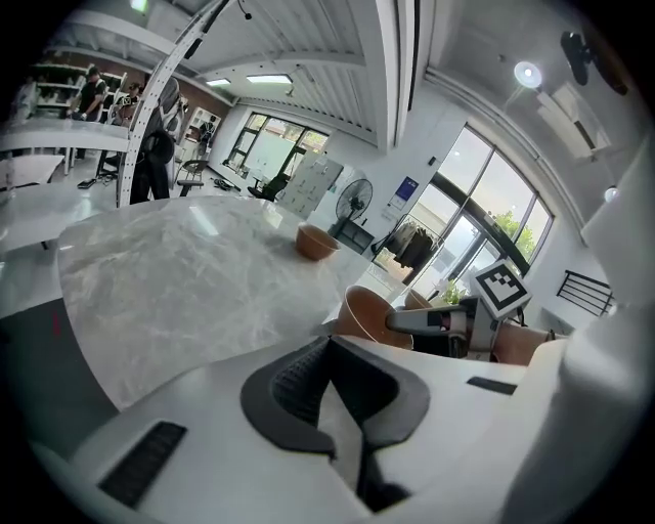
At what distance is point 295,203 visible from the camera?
317.9cm

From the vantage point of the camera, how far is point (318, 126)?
10.398ft

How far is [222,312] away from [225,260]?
86mm

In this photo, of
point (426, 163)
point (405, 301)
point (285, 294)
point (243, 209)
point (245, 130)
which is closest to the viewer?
point (285, 294)

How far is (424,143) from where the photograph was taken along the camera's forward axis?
98.50 inches

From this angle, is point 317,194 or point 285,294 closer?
point 285,294

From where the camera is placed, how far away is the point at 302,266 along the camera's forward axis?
30.3cm

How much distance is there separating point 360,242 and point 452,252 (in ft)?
7.233

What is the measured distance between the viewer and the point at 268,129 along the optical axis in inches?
148.79

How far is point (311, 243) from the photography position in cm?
31.6

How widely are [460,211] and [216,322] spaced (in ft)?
13.763

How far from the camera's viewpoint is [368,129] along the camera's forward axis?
2.685m

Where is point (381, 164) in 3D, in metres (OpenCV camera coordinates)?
(1.139, -2.090, 2.876)

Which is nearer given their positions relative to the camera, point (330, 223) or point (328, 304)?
point (328, 304)

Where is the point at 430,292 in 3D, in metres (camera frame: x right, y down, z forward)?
(2.488, 0.725, 3.322)

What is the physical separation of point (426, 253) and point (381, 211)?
4.123ft

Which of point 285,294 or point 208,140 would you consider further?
point 208,140

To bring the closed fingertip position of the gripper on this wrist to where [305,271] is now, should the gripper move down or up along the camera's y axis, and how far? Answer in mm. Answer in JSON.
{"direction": "up", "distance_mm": 35}

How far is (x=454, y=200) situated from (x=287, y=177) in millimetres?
4109

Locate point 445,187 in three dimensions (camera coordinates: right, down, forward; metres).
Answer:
(2.607, -1.651, 2.740)

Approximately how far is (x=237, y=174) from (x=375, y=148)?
4.098m

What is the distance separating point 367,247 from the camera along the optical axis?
326.4 cm

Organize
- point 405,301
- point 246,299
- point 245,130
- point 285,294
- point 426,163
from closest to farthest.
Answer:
point 246,299
point 285,294
point 405,301
point 426,163
point 245,130

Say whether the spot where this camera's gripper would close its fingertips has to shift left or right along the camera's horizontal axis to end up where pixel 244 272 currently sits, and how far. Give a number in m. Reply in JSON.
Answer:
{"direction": "left", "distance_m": 0.123}

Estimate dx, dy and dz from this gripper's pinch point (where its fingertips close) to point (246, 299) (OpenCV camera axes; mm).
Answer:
(-103, -10, 57)

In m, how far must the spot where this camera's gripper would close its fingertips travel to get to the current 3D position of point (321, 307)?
0.127

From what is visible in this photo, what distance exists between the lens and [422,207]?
300.8cm
